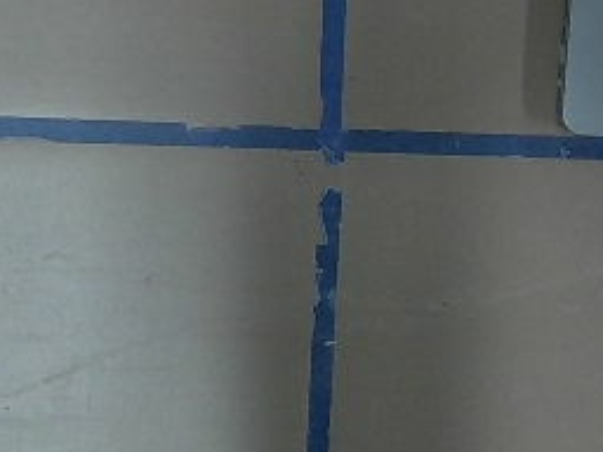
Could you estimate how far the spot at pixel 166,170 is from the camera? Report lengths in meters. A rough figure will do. 0.47 meters
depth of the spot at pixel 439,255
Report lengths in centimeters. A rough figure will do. 49 centimeters
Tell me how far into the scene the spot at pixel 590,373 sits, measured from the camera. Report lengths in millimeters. 508 millimeters
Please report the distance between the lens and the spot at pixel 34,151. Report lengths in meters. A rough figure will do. 0.47 meters
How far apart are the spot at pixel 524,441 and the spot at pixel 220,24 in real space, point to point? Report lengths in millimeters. 234 millimeters
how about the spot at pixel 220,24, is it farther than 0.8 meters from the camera no
